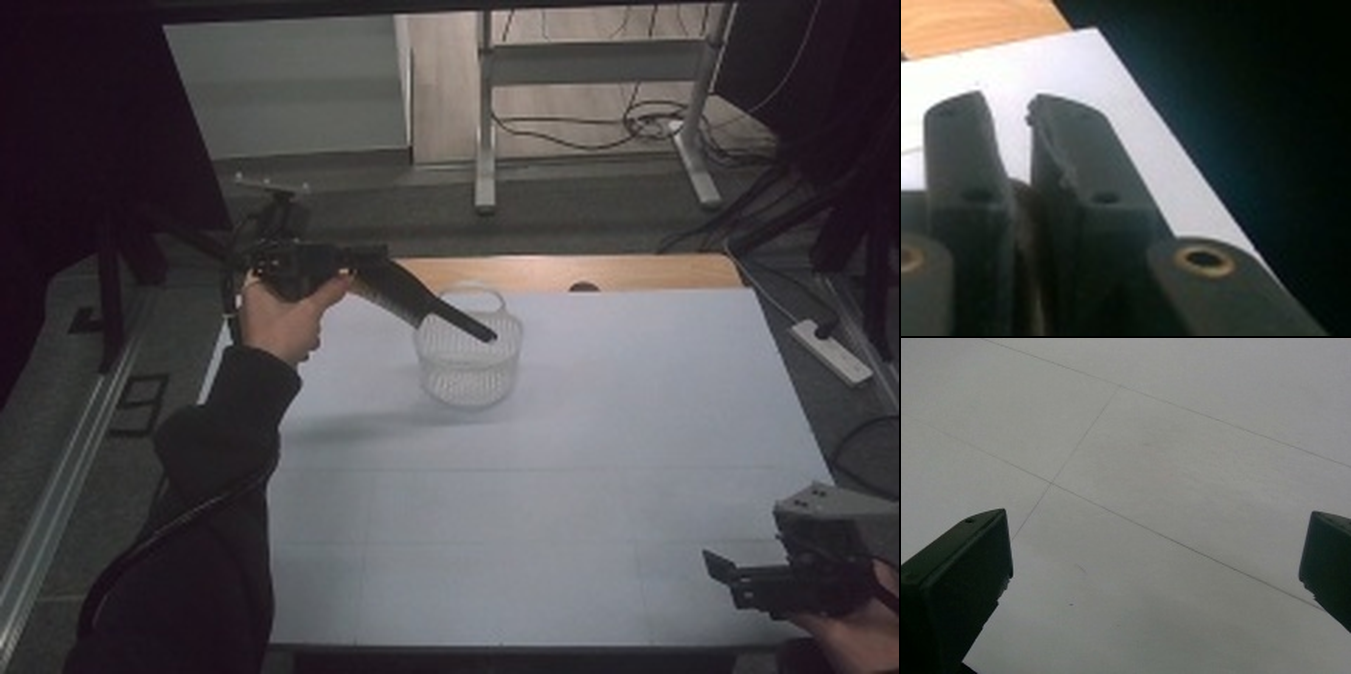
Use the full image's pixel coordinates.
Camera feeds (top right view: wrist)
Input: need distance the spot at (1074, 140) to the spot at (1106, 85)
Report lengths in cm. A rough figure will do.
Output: About 54 cm
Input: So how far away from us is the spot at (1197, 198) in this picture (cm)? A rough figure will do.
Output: About 64 cm
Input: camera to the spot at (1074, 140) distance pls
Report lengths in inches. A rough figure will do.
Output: About 4 in
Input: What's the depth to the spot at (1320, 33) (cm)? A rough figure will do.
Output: About 122 cm
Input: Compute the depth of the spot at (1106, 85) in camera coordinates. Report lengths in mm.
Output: About 639 mm
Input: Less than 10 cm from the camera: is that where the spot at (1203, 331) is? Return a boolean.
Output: True
